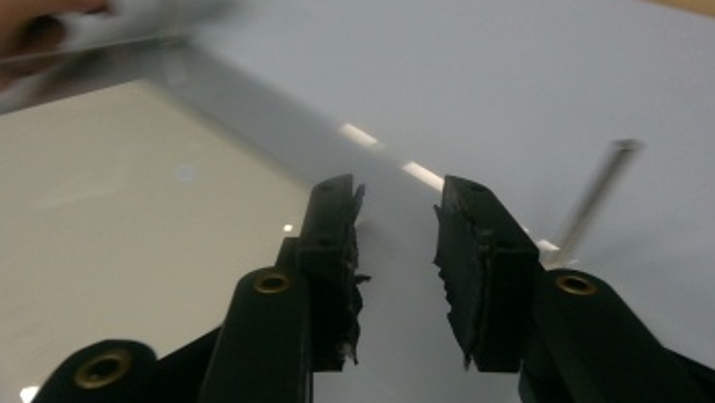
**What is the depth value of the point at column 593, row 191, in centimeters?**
Roughly 21 cm.

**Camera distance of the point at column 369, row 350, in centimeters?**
19 cm or so.

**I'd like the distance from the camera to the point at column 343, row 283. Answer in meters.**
Roughly 0.08 m from the viewpoint.

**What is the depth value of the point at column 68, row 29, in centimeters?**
The camera is 30 cm from the point at column 68, row 29.

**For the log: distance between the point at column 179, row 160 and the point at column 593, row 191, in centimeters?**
They're about 23 cm apart.

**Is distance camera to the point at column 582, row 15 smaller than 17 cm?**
nope

